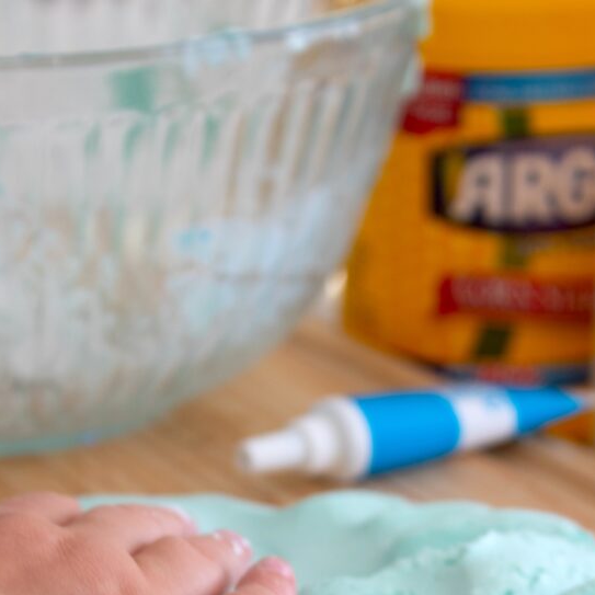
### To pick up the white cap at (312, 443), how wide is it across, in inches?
0.7

